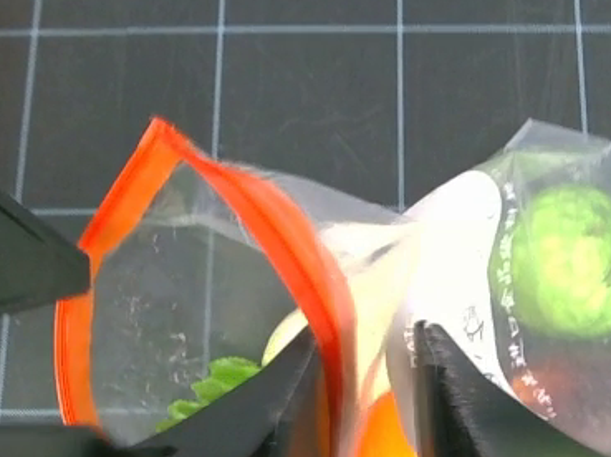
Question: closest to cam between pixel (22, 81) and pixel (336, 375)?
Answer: Pixel (336, 375)

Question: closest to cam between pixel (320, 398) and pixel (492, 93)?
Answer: Pixel (320, 398)

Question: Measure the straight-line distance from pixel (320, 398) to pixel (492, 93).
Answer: 29.2 centimeters

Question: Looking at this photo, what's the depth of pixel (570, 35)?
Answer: 36.5 centimeters

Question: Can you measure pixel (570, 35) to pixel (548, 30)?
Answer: 1.3 centimeters

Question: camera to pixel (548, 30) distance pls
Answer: 36.8 centimeters

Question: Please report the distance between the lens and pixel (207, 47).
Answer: 38.8 centimeters

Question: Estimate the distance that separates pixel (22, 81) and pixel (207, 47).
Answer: 10.8 centimeters

